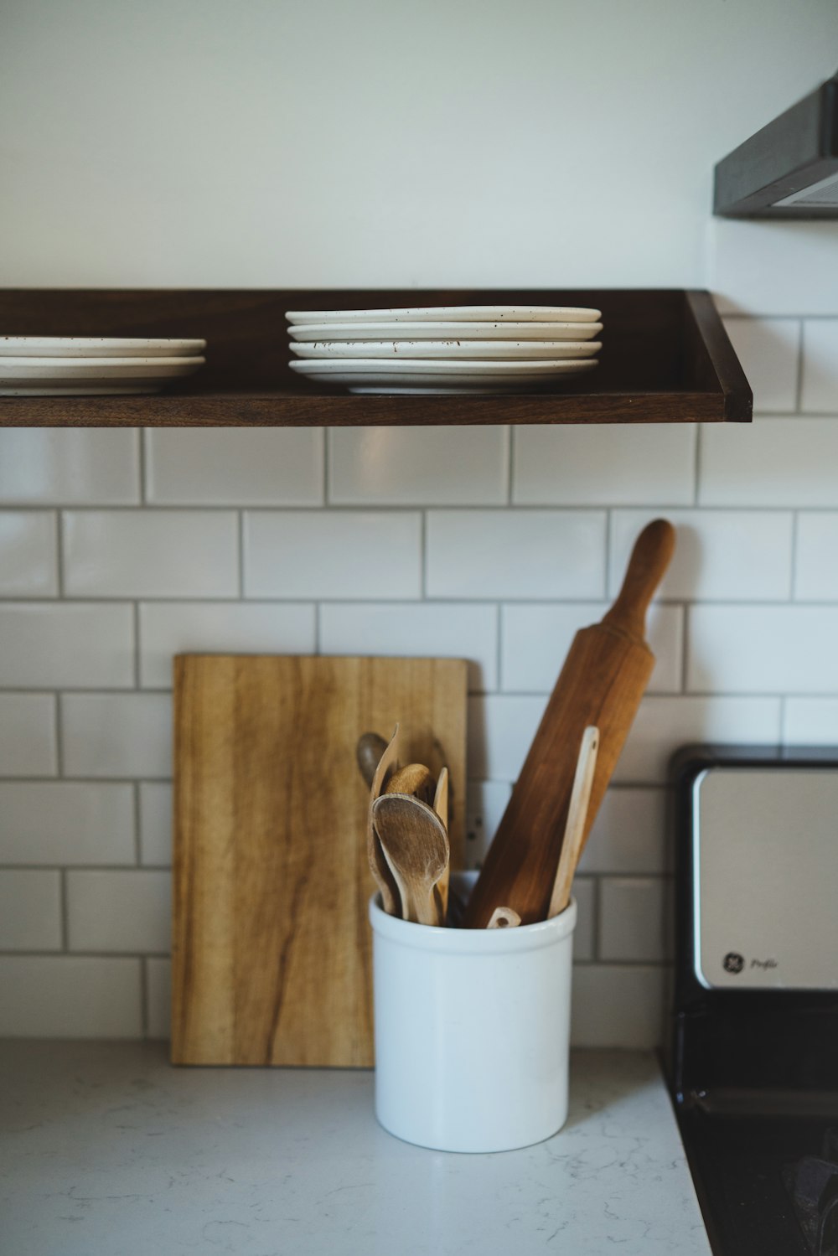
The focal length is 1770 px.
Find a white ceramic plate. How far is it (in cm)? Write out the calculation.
Pixel: (451, 313)
Edges: (286, 315), (599, 313)
Size in pixels = sqrt((599 - 286)^2 + (315 - 313)^2) = 313 px
True size: about 23.4 cm
Depth = focal length * true size / size in pixels = 1770 * 23.4 / 313 = 132.3 cm
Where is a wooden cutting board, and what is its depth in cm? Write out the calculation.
Pixel: (288, 847)
Edges: (243, 1062), (326, 659)
Size in pixels = sqrt((326 - 243)^2 + (1062 - 659)^2) = 411 px
True size: about 37.4 cm
Depth = focal length * true size / size in pixels = 1770 * 37.4 / 411 = 161.1 cm
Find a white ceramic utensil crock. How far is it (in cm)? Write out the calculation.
Pixel: (473, 1032)
Edges: (470, 930), (473, 1150)
Size in pixels = sqrt((473 - 470)^2 + (1150 - 930)^2) = 220 px
True size: about 18.2 cm
Depth = focal length * true size / size in pixels = 1770 * 18.2 / 220 = 146.4 cm
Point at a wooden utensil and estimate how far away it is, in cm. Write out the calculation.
Pixel: (558, 737)
Edges: (483, 926), (667, 523)
Size in pixels = sqrt((667 - 483)^2 + (926 - 523)^2) = 443 px
True size: about 38.1 cm
Depth = focal length * true size / size in pixels = 1770 * 38.1 / 443 = 152.2 cm
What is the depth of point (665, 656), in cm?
161.1
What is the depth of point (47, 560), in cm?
161.9
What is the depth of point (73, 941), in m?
1.666
